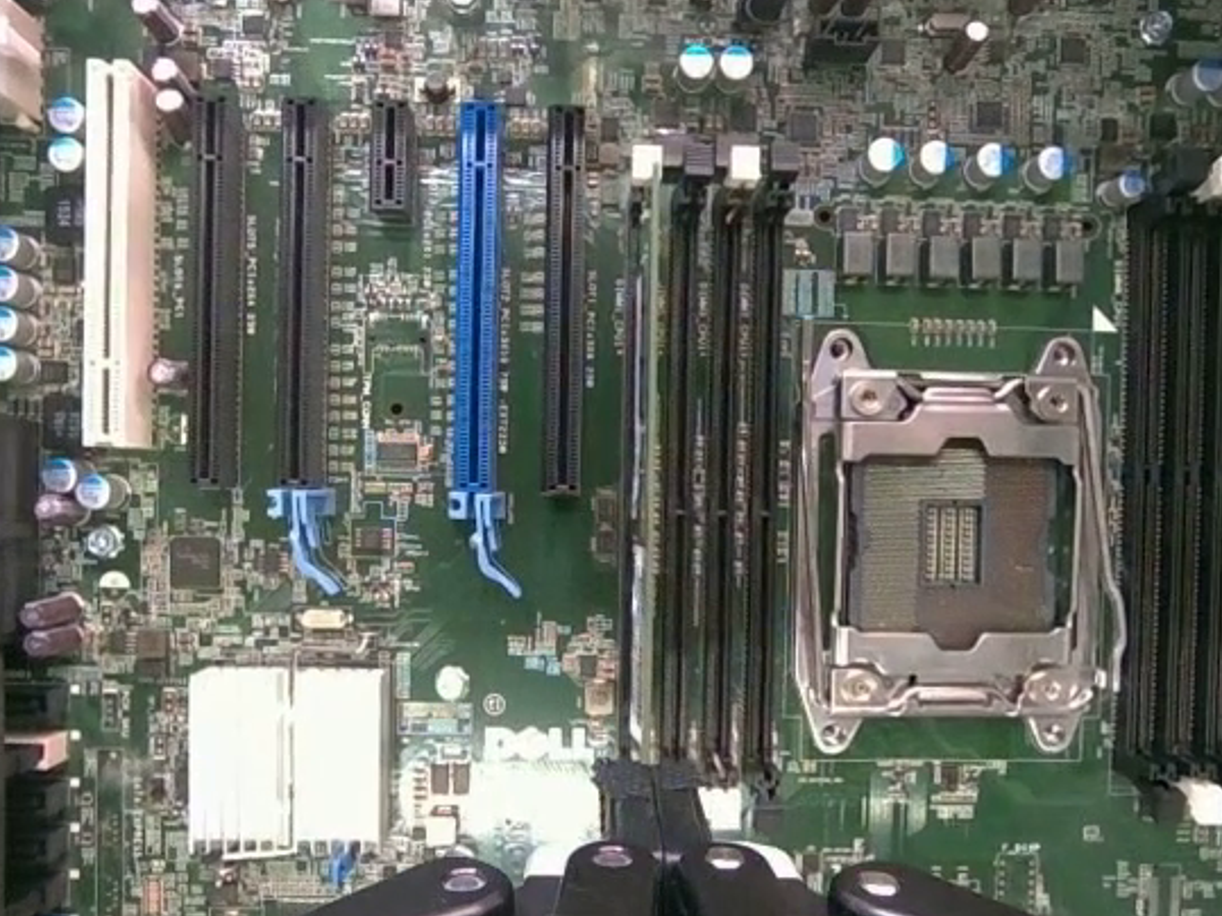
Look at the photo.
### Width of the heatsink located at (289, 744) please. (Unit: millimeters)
44 millimeters

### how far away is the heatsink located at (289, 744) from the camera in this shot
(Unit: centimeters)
20.5 centimeters

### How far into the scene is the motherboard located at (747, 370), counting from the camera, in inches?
8.5 inches

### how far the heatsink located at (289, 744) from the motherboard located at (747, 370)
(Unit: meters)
0.139 meters

